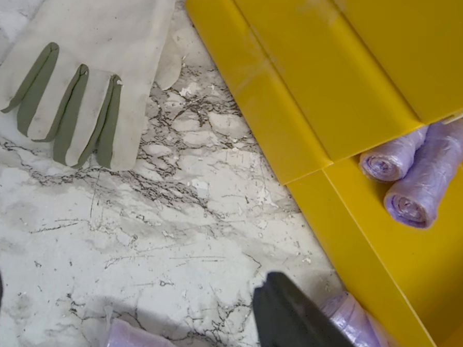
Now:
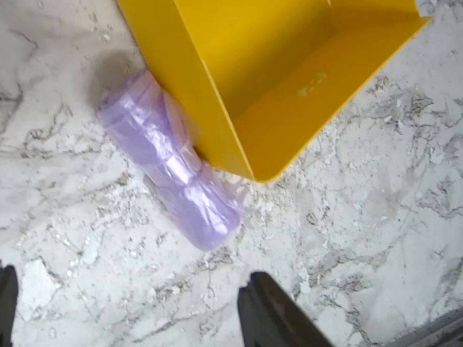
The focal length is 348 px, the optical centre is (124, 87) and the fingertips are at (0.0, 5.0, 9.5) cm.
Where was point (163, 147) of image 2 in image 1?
out of view
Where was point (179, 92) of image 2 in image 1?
[380, 314]
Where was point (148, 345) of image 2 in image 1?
out of view
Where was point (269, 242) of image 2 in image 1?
out of view
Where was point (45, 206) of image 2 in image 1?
out of view
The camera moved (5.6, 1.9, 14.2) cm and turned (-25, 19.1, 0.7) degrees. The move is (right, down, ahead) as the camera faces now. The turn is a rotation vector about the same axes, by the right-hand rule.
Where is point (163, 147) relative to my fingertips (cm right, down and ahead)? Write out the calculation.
Match in image 1: out of view, so can't triangulate
Estimated depth ≈ 19.2 cm
Right of the camera ≈ 2.1 cm
Down from the camera ≈ 3.1 cm
Offset = (right, down, depth) − fingertips = (2.1, 3.1, 19.2) − (0.0, 5.0, 9.5) = (2.1, -1.9, 9.7) cm
Would the fingertips close on that exact spot? no
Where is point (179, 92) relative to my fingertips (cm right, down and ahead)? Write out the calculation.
Match in image 1: (380, 314)
Lens distortion: small, but non-square pixels can throw off triangulation
Estimated depth ≈ 20.1 cm
Right of the camera = (x − centre x) × depth / focal length = (179 − 124) × 20.1 / 348 = 3.2 cm
Down from the camera = (y − centre y) × depth / focal length = (92 − 87) × 20.1 / 348 = 0.3 cm
Offset = (right, down, depth) − fingertips = (3.2, 0.3, 20.1) − (0.0, 5.0, 9.5) = (3.2, -4.7, 10.6) cm
Would the fingertips close on that exact spot? no
